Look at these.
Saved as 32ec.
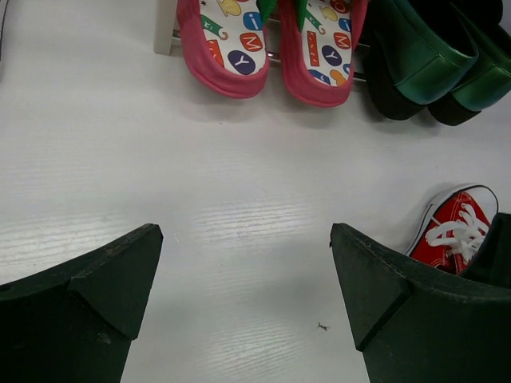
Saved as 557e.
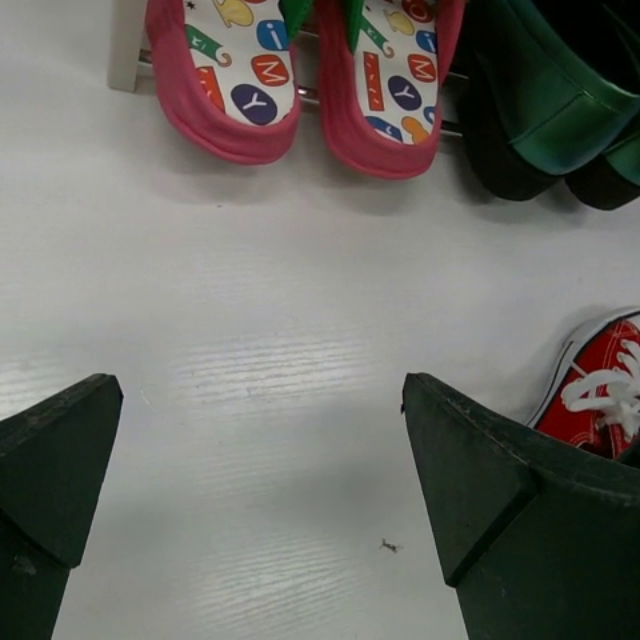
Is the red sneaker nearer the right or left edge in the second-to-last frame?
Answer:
Right
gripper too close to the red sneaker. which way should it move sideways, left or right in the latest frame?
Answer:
Left
